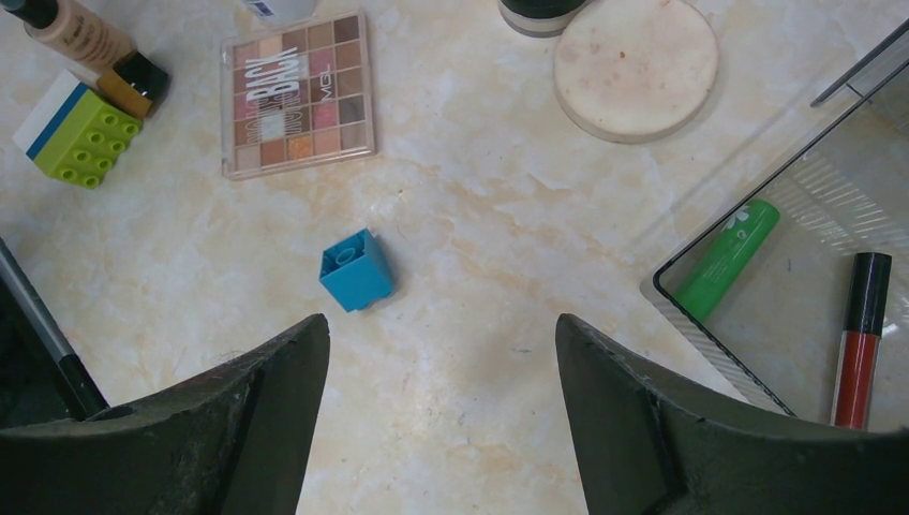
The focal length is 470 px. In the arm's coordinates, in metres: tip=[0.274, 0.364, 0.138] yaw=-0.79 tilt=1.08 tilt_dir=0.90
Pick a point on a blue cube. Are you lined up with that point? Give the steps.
Blue cube: pixel (355, 276)
Spot straight below the gripper: (489, 338)
Gap right in the image ~ -0.072 m
Gap up in the image ~ 0.033 m
Image right, in the arm's axes = (cos(yaw), sin(yaw)) = (cos(-0.79), sin(-0.79)) = (0.704, -0.710)
Image up, in the arm's axes = (-sin(yaw), cos(yaw)) = (0.710, 0.704)
Move = gap right * image right + gap up * image up = -0.072 * (0.704, -0.710) + 0.033 * (0.710, 0.704) = (-0.027, 0.074) m
Target = tip + move = (0.274, 0.364) + (-0.027, 0.074) = (0.247, 0.438) m
Distance to move = sqrt((-0.027)**2 + 0.074**2) = 0.079 m
Lined up (within 0.02 m)? 0.079 >= 0.02, so no
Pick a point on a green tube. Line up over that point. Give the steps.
Green tube: pixel (749, 225)
Spot straight below the gripper: (489, 338)
Gap right in the image ~ 0.131 m
Gap up in the image ~ 0.052 m
Image right, in the arm's axes = (cos(yaw), sin(yaw)) = (cos(-0.79), sin(-0.79)) = (0.704, -0.710)
Image up, in the arm's axes = (-sin(yaw), cos(yaw)) = (0.710, 0.704)
Move = gap right * image right + gap up * image up = 0.131 * (0.704, -0.710) + 0.052 * (0.710, 0.704) = (0.129, -0.056) m
Target = tip + move = (0.274, 0.364) + (0.129, -0.056) = (0.403, 0.308) m
Distance to move = sqrt(0.129**2 + (-0.056)**2) = 0.141 m
Lined up before moving (within 0.02 m)? 0.141 >= 0.02, so no
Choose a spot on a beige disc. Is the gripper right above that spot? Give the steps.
Beige disc: pixel (639, 50)
Spot straight below the gripper: (489, 338)
Gap right in the image ~ 0.088 m
Gap up in the image ~ 0.157 m
Image right, in the arm's axes = (cos(yaw), sin(yaw)) = (cos(-0.79), sin(-0.79)) = (0.704, -0.710)
Image up, in the arm's axes = (-sin(yaw), cos(yaw)) = (0.710, 0.704)
Move = gap right * image right + gap up * image up = 0.088 * (0.704, -0.710) + 0.157 * (0.710, 0.704) = (0.173, 0.048) m
Target = tip + move = (0.274, 0.364) + (0.173, 0.048) = (0.447, 0.412) m
Distance to move = sqrt(0.173**2 + 0.048**2) = 0.180 m
Lined up (within 0.02 m)? 0.180 >= 0.02, so no
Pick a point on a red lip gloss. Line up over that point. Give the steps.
Red lip gloss: pixel (863, 327)
Spot straight below the gripper: (489, 338)
Gap right in the image ~ 0.177 m
Gap up in the image ~ 0.004 m
Image right, in the arm's axes = (cos(yaw), sin(yaw)) = (cos(-0.79), sin(-0.79)) = (0.704, -0.710)
Image up, in the arm's axes = (-sin(yaw), cos(yaw)) = (0.710, 0.704)
Move = gap right * image right + gap up * image up = 0.177 * (0.704, -0.710) + 0.004 * (0.710, 0.704) = (0.127, -0.123) m
Target = tip + move = (0.274, 0.364) + (0.127, -0.123) = (0.401, 0.241) m
Distance to move = sqrt(0.127**2 + (-0.123)**2) = 0.177 m
Lined up before moving (within 0.02 m)? 0.177 >= 0.02, so no
